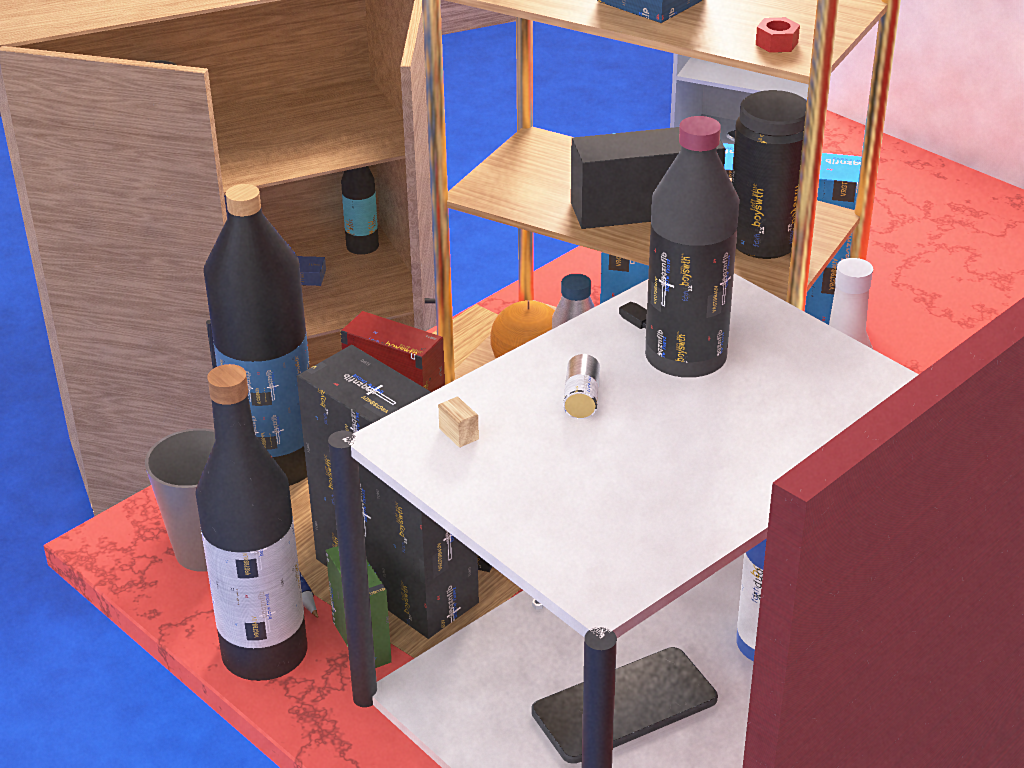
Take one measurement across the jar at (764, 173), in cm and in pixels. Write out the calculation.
Real size ≈ 15.2 cm
Edge pixels: (756, 257), (773, 90)
Apparent size = √((773 - 756)² + (257 - 90)²) = 168 px
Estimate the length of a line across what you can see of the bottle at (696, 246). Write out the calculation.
Real size ≈ 6.4 cm
Edge pixels: (650, 243), (735, 249)
Apparent size = √((735 - 650)² + (249 - 243)²) = 85 px
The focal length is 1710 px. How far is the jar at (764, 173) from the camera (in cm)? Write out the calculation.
Depth = focal length × real size / apparent size = 1710 × 15.2 / 168 = 154.7 cm
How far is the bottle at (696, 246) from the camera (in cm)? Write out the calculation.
Depth = focal length × real size / apparent size = 1710 × 6.4 / 85 = 128.8 cm
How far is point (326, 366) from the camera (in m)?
1.486
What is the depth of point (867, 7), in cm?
151.5
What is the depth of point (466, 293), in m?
3.586
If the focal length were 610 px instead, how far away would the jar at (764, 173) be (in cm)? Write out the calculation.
Depth = focal length × real size / apparent size = 610 × 15.2 / 168 = 55.2 cm
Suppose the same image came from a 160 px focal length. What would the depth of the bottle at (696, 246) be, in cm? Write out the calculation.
Depth = focal length × real size / apparent size = 160 × 6.4 / 85 = 12.0 cm
